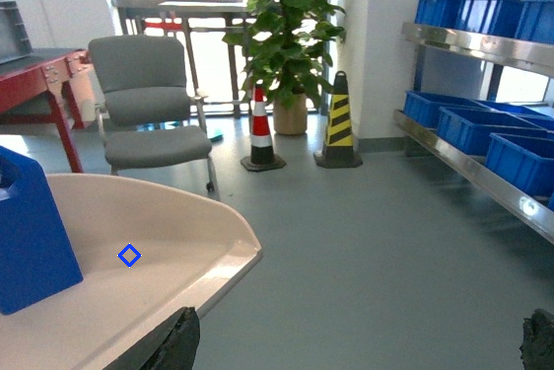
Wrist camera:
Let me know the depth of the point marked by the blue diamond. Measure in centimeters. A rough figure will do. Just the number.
28

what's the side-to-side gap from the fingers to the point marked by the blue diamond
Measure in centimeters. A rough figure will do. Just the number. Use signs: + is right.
-15

